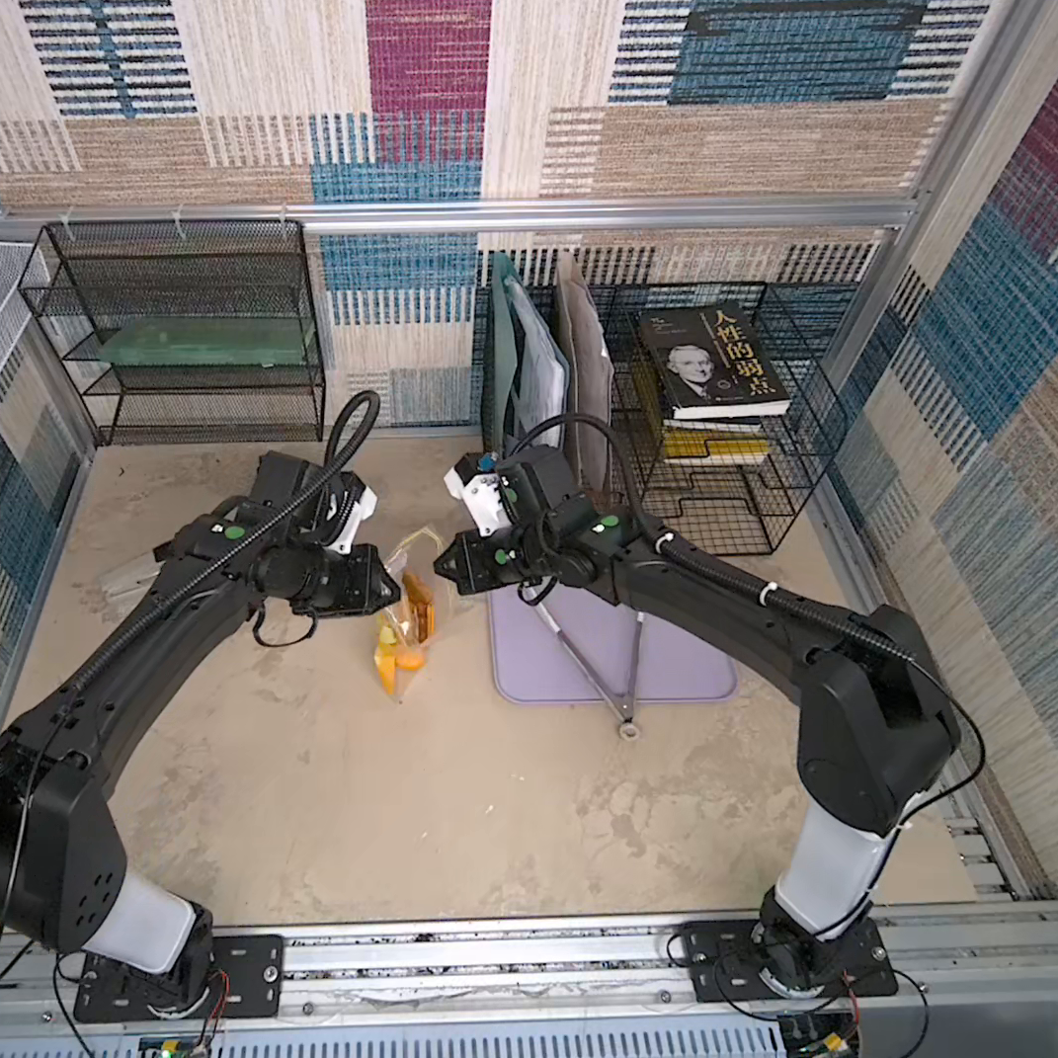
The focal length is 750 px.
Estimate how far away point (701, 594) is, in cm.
57.0
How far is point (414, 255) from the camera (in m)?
1.028
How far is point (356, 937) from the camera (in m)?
0.787
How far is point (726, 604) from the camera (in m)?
0.554
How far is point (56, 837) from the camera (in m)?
0.419
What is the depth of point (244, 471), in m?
1.188
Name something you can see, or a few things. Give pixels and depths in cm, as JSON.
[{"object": "black portrait book", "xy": [710, 364], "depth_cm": 99.6}, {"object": "yellow book", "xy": [704, 442], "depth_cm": 92.3}, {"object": "brown envelope folder", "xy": [586, 389], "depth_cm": 102.4}, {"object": "black wire file organizer", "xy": [744, 393], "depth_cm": 95.4}, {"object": "black wire shelf rack", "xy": [171, 332], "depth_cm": 98.8}]
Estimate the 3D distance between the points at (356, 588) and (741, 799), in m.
0.520
